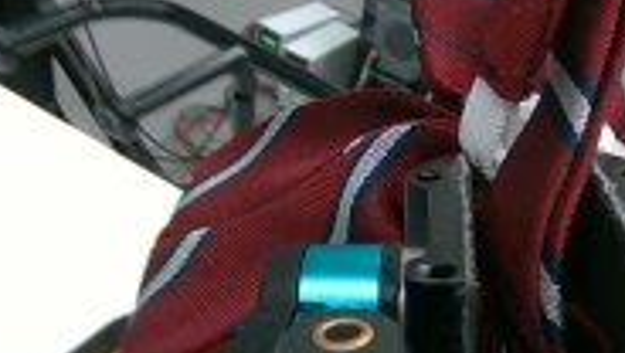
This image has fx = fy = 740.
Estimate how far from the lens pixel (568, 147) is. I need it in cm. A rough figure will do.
About 9 centimeters.
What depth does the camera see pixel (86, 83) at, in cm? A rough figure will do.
About 138 centimeters.
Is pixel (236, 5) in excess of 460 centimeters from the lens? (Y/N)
N.
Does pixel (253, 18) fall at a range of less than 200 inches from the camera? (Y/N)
Y.
